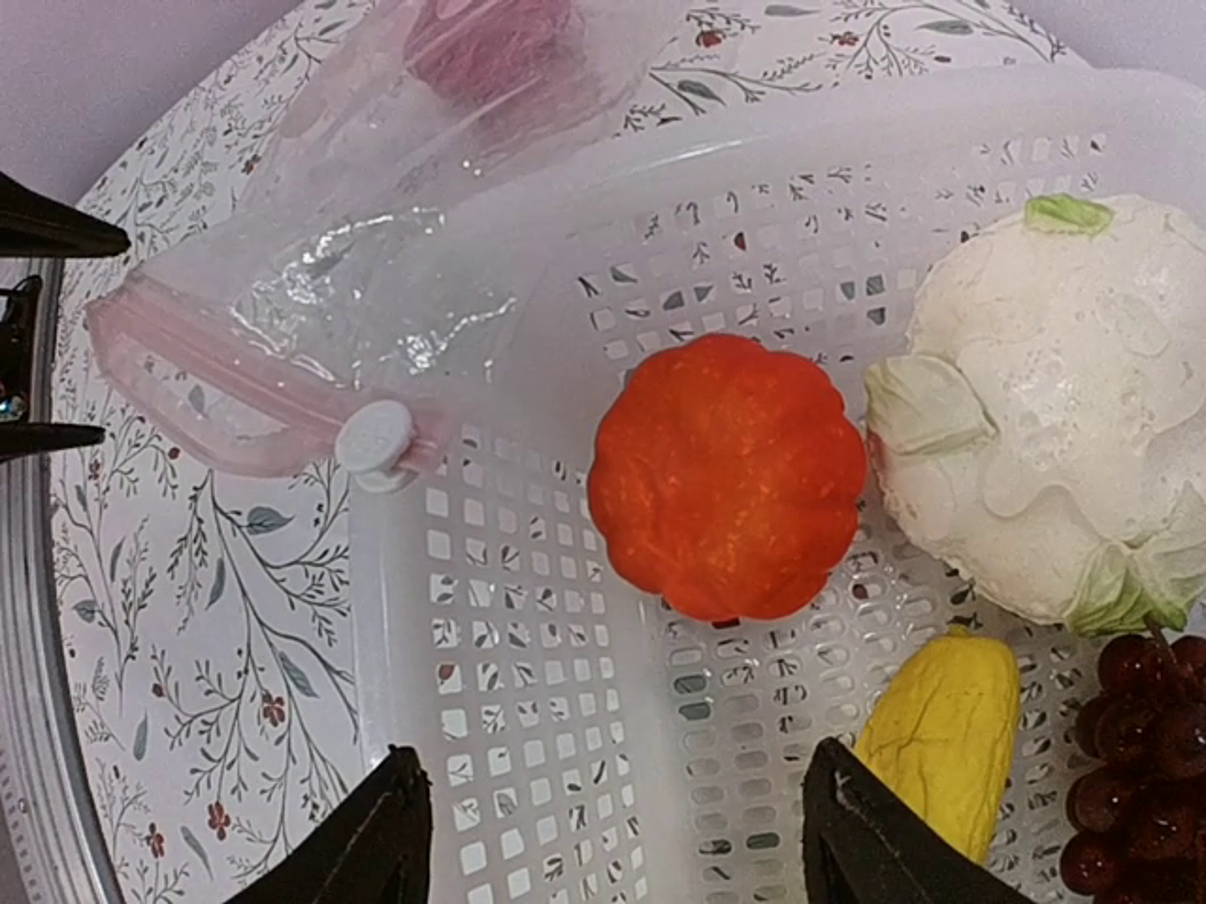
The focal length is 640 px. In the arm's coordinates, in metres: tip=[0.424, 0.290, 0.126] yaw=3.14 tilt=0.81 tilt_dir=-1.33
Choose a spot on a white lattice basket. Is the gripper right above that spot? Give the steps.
White lattice basket: pixel (613, 744)
Where the gripper would land: (700, 717)
Error right in the picture ≈ -0.026 m
Error up in the picture ≈ -0.007 m
Picture right, in the arm's axes = (cos(yaw), sin(yaw)) = (cos(3.14), sin(3.14)) = (-1.000, 0.002)
Picture up, in the arm's axes = (-sin(yaw), cos(yaw)) = (-0.002, -1.000)
Move = error right × picture right + error up × picture up = -0.026 × (-1.000, 0.002) + (-0.007) × (-0.002, -1.000) = (0.026, 0.007) m
New position = tip + move = (0.424, 0.290) + (0.026, 0.007) = (0.450, 0.297) m
Distance to move = √(0.026² + 0.007²) = 0.027 m
Lined up (within 0.02 m)? 0.027 ≥ 0.02, so no
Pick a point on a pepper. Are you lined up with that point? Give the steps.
Pepper: pixel (730, 460)
Where the gripper would land: (700, 717)
Error right in the picture ≈ 0.018 m
Error up in the picture ≈ 0.065 m
Picture right, in the arm's axes = (cos(yaw), sin(yaw)) = (cos(3.14), sin(3.14)) = (-1.000, 0.002)
Picture up, in the arm's axes = (-sin(yaw), cos(yaw)) = (-0.002, -1.000)
Move = error right × picture right + error up × picture up = 0.018 × (-1.000, 0.002) + 0.065 × (-0.002, -1.000) = (-0.018, -0.065) m
New position = tip + move = (0.424, 0.290) + (-0.018, -0.065) = (0.406, 0.225) m
Distance to move = √((-0.018)² + (-0.065)²) = 0.067 m
Lined up (within 0.02 m)? 0.067 ≥ 0.02, so no
